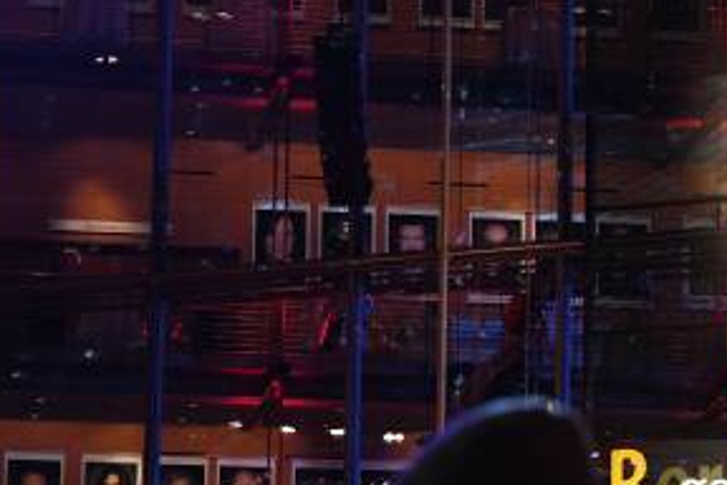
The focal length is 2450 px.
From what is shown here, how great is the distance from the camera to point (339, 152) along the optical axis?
20.8 meters

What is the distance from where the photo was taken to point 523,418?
301cm

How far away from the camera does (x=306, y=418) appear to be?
1033 inches

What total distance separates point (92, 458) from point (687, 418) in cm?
857

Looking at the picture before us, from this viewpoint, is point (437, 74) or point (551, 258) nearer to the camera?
point (551, 258)

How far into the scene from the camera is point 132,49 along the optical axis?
82.4ft

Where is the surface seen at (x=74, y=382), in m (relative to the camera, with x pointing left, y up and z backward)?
(2.87, -1.39, -24.49)

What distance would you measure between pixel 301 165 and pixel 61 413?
389 cm

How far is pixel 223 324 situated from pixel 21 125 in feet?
11.9

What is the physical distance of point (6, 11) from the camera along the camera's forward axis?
2565 centimetres

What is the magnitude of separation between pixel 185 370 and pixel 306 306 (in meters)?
1.85

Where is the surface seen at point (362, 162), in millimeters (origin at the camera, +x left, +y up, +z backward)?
(9, 674, -20880)

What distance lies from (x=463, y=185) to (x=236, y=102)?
259cm

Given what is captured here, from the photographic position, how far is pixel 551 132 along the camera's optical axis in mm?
23607

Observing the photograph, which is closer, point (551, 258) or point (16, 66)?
point (551, 258)

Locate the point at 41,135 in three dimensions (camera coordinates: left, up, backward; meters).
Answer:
(3.45, 1.15, -26.62)

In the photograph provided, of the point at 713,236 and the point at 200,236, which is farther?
the point at 200,236

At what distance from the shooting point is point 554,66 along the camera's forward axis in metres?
23.5

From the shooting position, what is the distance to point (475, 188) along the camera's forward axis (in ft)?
84.6

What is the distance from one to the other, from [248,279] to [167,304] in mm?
760

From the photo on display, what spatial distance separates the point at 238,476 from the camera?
88.9 feet
